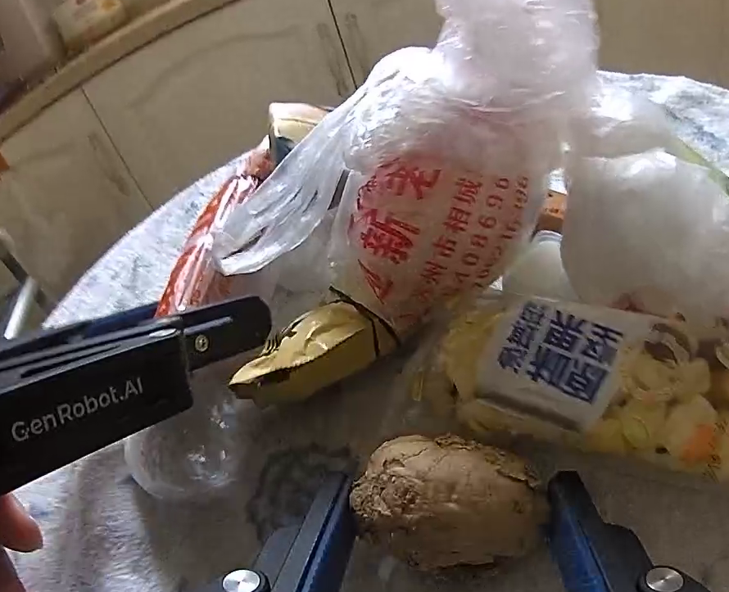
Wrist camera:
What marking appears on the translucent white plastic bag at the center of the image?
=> The bag is printed with red Chinese characters and numbers.
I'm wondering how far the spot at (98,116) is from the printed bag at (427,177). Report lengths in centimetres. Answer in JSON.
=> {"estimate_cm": 86.4}
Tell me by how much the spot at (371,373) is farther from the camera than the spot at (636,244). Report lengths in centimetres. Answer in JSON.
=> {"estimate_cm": 6.5}
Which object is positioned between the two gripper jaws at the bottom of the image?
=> A rough, brown, rounded lump
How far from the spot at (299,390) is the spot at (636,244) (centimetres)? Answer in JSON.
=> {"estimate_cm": 10.0}
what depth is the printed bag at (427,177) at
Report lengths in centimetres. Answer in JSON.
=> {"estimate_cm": 11.6}
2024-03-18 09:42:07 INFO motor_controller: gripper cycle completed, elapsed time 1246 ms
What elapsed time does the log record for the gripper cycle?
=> The log records an elapsed time of 1246 ms.
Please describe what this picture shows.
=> The picture shows a gripper closing around a brown, rough-skinned lump on a table crowded with plastic bags and packaged food, with pale cabinets in the background.
